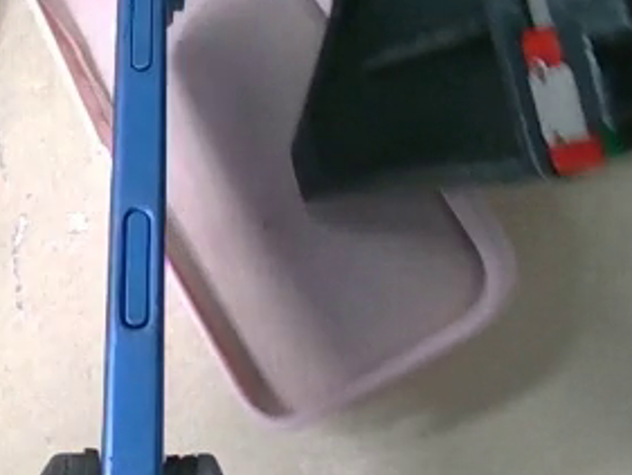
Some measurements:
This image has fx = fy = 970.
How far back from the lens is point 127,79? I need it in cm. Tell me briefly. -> About 13.2 cm.
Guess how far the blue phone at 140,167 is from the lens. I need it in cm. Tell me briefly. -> 12.6 cm.
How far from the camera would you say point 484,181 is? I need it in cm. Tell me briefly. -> I'd say 16.0 cm.
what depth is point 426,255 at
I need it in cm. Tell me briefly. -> Somewhere near 22.1 cm.
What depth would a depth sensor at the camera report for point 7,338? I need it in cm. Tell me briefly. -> Looks like 28.0 cm.
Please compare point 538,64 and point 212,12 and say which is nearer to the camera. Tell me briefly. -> point 538,64
